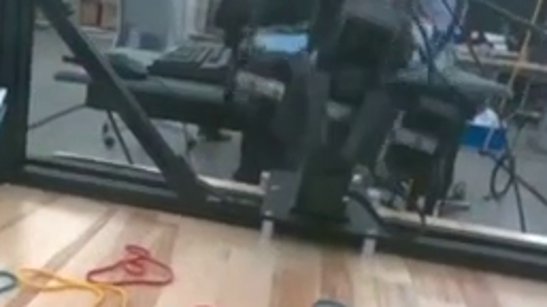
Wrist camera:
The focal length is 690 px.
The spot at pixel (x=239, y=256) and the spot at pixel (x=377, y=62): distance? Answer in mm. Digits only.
219

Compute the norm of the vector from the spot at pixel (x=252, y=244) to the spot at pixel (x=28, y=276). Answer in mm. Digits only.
250

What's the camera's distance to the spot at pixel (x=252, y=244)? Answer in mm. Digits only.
716

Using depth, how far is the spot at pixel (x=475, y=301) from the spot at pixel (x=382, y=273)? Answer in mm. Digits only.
87

